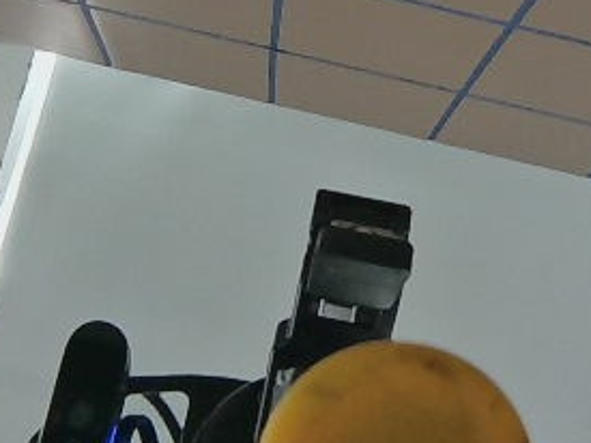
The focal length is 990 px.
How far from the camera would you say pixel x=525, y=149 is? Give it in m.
about 1.395 m
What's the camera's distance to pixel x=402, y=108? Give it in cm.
about 133.4 cm
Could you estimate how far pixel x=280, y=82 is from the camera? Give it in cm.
about 134.4 cm
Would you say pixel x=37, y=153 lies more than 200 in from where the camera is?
no
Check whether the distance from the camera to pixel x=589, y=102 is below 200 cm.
yes
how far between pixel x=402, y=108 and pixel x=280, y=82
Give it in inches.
about 6.7 in
